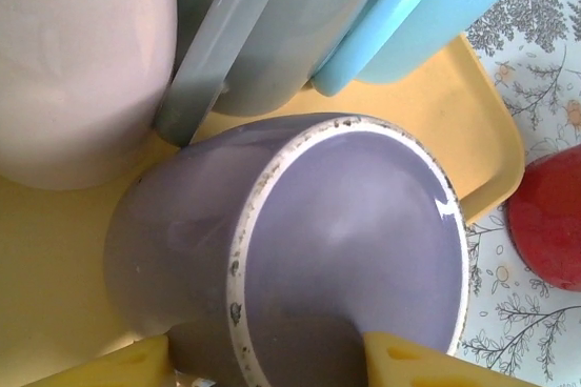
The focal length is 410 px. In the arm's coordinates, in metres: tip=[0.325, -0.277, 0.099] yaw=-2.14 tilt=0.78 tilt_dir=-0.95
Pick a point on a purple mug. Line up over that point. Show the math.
Purple mug: pixel (340, 268)
Where the gripper would land: (267, 355)
Error right in the image ~ 0.015 m
Error up in the image ~ 0.019 m
Image right, in the arm's axes = (cos(yaw), sin(yaw)) = (cos(-2.14), sin(-2.14)) = (-0.539, -0.842)
Image up, in the arm's axes = (-sin(yaw), cos(yaw)) = (0.842, -0.539)
Move = error right * image right + error up * image up = 0.015 * (-0.539, -0.842) + 0.019 * (0.842, -0.539) = (0.008, -0.023) m
Goal = tip + move = (0.325, -0.277) + (0.008, -0.023) = (0.333, -0.300) m
Length of the move = sqrt(0.008**2 + (-0.023)**2) = 0.024 m
Lined up to begin with (within 0.02 m)? 0.024 >= 0.02, so no
